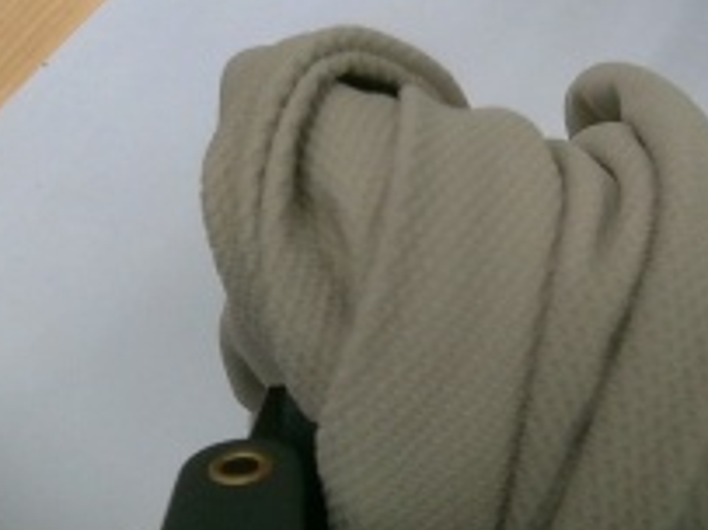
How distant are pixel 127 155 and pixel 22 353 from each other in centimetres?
11.2

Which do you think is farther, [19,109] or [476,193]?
[19,109]

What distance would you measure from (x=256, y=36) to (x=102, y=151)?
10.2 cm

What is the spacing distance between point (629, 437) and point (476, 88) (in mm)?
348

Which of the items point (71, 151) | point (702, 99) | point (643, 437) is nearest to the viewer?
point (643, 437)

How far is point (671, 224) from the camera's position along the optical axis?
72 mm

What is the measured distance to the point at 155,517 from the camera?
1.100ft

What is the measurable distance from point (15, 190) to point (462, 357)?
1.249 feet

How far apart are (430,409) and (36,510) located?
1.063 feet

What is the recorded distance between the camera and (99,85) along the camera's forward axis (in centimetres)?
42.0

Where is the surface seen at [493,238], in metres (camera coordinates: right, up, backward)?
(0.014, 0.003, -0.075)

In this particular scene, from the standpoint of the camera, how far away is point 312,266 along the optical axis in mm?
81

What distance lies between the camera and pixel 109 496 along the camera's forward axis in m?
0.34

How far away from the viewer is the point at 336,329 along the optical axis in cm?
7.9

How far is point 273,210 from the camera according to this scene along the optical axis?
3.19 inches

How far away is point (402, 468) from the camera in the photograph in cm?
7.1

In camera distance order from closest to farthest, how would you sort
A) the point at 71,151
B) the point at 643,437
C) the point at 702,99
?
the point at 643,437 < the point at 702,99 < the point at 71,151

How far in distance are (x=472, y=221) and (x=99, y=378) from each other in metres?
0.32

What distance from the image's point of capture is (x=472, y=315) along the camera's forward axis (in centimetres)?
7.3

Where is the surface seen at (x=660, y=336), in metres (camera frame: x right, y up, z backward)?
(0.029, -0.007, -0.068)

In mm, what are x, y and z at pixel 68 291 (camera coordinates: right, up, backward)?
(-139, -13, -379)

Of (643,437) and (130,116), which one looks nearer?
(643,437)

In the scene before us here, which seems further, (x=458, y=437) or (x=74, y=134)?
(x=74, y=134)
